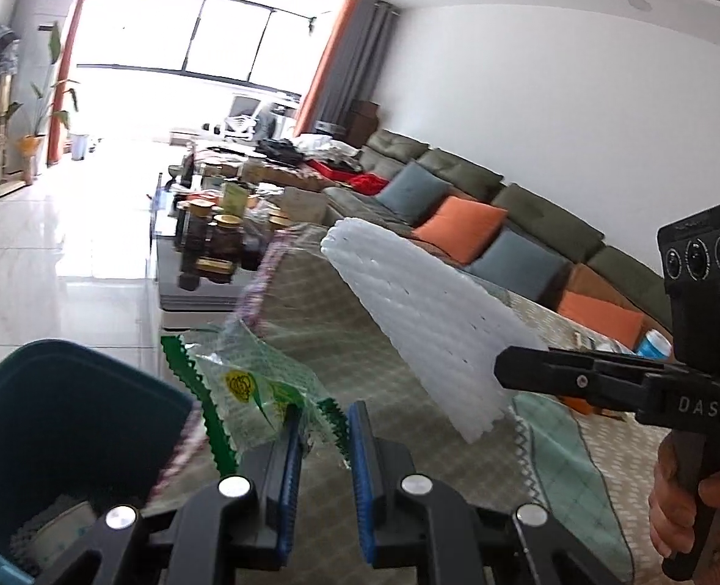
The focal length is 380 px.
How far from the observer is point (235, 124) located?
330.6cm

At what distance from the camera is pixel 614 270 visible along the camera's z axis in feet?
4.553

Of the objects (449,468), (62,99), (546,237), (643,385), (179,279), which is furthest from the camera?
(62,99)

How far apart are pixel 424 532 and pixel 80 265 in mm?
1798

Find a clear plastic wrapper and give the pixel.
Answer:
(260, 387)

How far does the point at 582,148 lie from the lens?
1700 mm

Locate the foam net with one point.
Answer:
[425, 317]

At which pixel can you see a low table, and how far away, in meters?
(189,296), 0.846 meters

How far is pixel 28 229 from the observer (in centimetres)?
139.9

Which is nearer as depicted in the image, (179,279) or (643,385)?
(643,385)

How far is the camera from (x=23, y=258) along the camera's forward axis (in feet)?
3.933

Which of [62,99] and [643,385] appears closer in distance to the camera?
[643,385]

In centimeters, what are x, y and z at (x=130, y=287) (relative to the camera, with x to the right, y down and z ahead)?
(-94.7, -3.6, 135.5)

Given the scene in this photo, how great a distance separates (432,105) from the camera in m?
2.679

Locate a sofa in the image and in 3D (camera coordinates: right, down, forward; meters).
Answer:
[480,219], at (0.604, -0.369, 1.794)

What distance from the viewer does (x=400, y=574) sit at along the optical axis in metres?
0.124

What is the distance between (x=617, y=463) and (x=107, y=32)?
489.4cm

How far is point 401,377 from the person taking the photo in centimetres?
24.5

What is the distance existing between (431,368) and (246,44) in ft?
15.430

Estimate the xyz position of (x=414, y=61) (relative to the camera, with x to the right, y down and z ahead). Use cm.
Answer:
(52.2, -204.7, 284.8)

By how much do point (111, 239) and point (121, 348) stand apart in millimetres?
895
